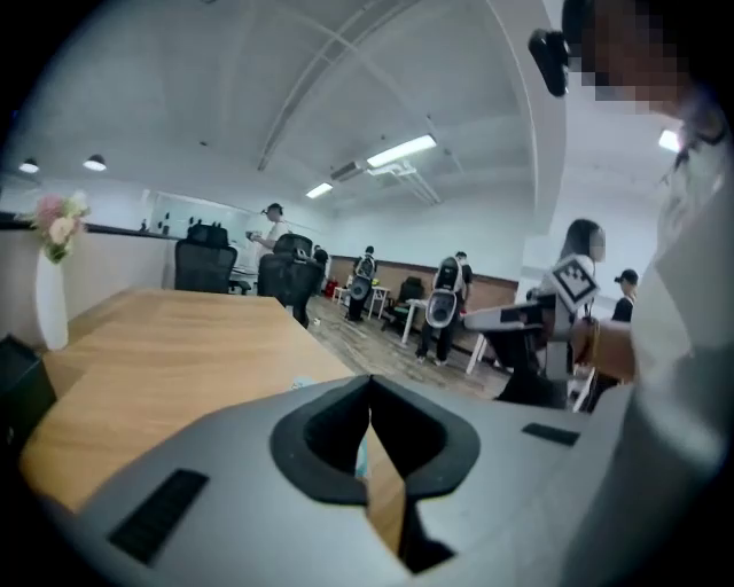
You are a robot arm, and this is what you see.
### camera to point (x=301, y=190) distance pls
Point (x=301, y=190) has a depth from the camera of 15.9 feet.

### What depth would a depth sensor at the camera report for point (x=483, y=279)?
The estimated depth of point (x=483, y=279) from the camera is 8.4 feet.

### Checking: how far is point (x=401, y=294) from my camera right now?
Point (x=401, y=294) has a depth from the camera of 11.6 feet.

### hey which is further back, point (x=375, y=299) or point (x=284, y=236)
In terms of distance to the camera, between point (x=375, y=299) and point (x=284, y=236) the larger belongs to point (x=375, y=299).

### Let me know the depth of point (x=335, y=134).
Along the camera's viewing axis, point (x=335, y=134) is 8.3 feet out.

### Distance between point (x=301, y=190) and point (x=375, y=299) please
distance from point (x=301, y=190) to point (x=375, y=299) is roughly 13.8 feet

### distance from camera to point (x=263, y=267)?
Point (x=263, y=267) sits 3.5 feet from the camera.

